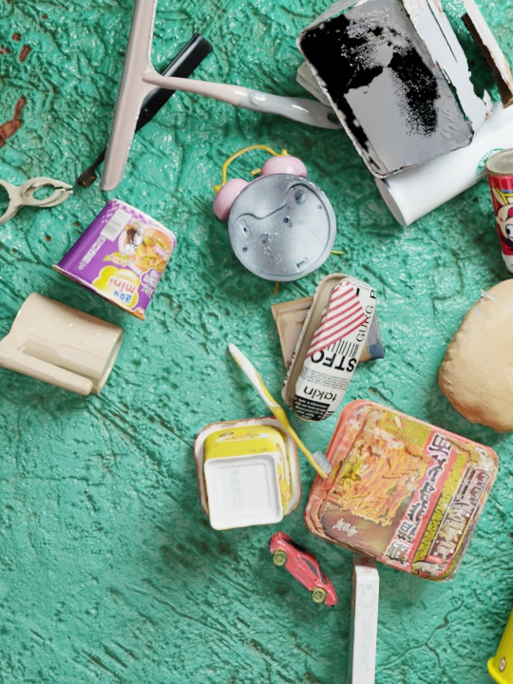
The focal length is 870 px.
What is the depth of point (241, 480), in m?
0.89
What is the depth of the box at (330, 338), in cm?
95.6
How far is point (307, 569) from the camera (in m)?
0.98
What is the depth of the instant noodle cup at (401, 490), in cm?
97.8
